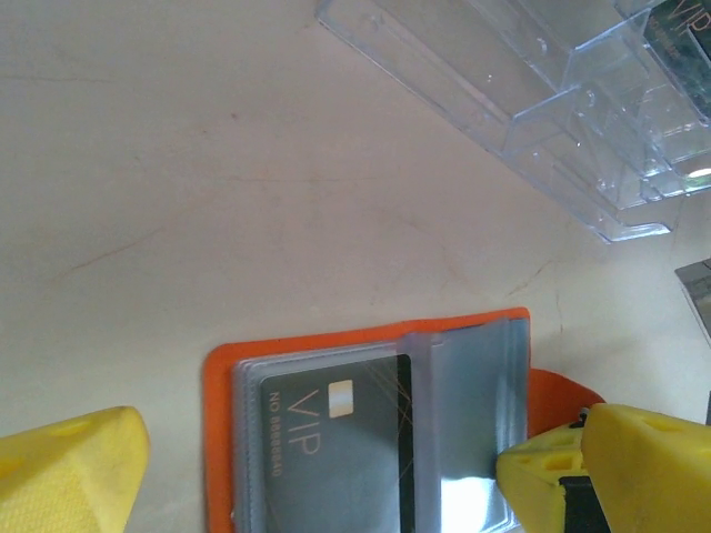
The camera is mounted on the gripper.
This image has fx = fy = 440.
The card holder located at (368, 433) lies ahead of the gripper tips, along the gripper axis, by 0.040m.
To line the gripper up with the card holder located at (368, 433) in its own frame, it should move 0.002m to the right and 0.044m down.
